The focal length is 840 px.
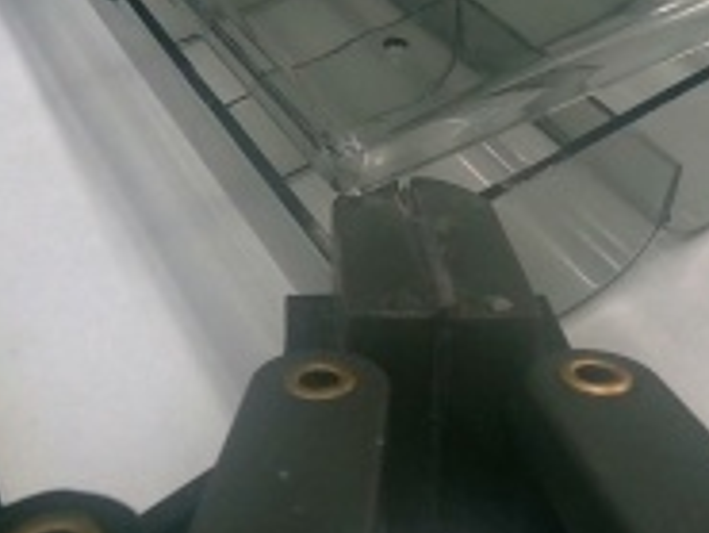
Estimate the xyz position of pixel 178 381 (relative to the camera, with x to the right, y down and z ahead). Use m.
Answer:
(-0.031, 0.020, 0.148)

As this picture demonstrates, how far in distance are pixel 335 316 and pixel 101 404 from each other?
7.7cm

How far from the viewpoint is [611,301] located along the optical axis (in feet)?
0.487

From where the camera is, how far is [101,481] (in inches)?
5.38

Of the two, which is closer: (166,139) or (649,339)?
(649,339)

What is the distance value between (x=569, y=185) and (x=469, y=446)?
0.064 m

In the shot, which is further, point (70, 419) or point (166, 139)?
point (166, 139)

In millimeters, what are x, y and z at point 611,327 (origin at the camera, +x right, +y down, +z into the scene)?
(44, 11, 145)

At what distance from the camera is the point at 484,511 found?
0.081m

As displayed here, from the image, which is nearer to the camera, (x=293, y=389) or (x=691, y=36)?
(x=293, y=389)

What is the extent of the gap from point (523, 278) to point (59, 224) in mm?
119

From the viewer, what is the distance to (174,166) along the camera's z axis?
0.180 m

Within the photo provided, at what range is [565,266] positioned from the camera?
146 mm

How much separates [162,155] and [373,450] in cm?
13.2

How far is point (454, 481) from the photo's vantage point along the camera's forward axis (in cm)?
8.1

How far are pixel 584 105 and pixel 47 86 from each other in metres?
0.137

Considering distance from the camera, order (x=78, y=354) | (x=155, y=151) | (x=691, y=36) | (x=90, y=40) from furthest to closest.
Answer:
(x=90, y=40), (x=155, y=151), (x=78, y=354), (x=691, y=36)

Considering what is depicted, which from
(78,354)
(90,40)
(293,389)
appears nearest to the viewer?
(293,389)

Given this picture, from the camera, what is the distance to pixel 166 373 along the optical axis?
149 millimetres

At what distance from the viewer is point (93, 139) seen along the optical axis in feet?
0.621

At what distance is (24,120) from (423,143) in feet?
0.429

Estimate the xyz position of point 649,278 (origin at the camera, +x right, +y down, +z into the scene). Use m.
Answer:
(0.053, 0.002, 0.151)

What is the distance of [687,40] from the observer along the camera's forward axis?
12.8 centimetres
